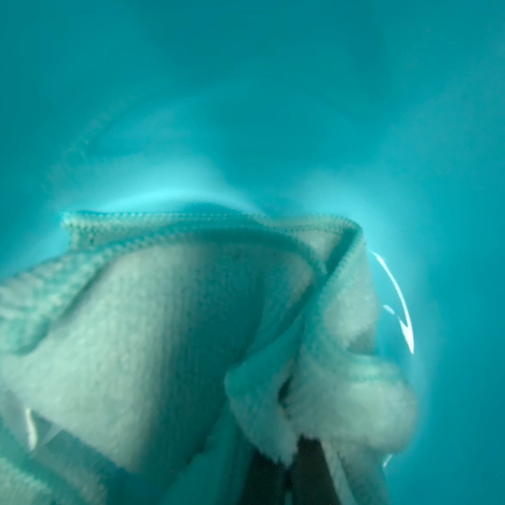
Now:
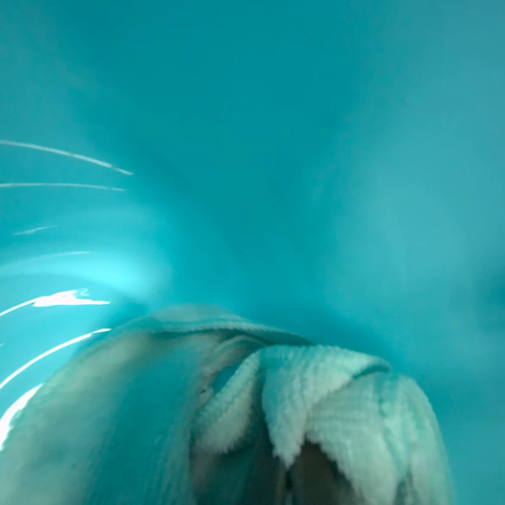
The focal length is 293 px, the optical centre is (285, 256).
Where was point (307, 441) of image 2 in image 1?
moved
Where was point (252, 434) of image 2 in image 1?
moved
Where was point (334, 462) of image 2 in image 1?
moved
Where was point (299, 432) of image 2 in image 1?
moved
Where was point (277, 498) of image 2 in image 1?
on the gripper
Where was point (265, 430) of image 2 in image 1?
moved
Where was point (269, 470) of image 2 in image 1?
on the gripper
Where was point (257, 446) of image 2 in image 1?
moved
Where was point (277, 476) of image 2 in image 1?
on the gripper
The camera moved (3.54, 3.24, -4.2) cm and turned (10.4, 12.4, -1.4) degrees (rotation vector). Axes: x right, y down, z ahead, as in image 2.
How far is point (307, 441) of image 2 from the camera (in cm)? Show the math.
In image 1: it moved, so can't triangulate
Estimated depth ≈ 7.5 cm
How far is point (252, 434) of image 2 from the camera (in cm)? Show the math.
In image 1: it moved, so can't triangulate
Estimated depth ≈ 8.6 cm
